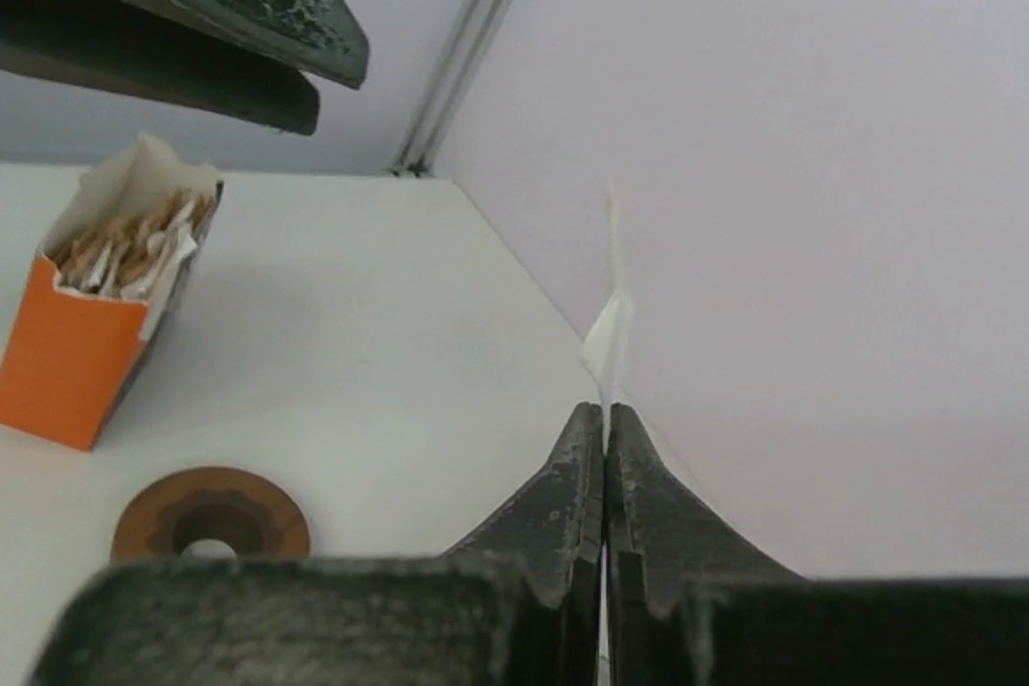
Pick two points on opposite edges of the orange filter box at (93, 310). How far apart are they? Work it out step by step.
True size ≈ 18.7 cm
Edges: (42, 435), (164, 141)
Size in pixels = sqrt((164 - 42)^2 + (435 - 141)^2) = 318 px
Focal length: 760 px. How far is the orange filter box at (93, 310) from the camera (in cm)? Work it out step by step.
Distance = focal length * true size / size in pixels = 760 * 18.7 / 318 = 44.7 cm
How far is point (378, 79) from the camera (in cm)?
79.5
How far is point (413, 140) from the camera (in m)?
0.881
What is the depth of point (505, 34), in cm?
79.9
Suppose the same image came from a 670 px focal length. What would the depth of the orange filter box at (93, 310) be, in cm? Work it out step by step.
Distance = focal length * true size / size in pixels = 670 * 18.7 / 318 = 39.4 cm
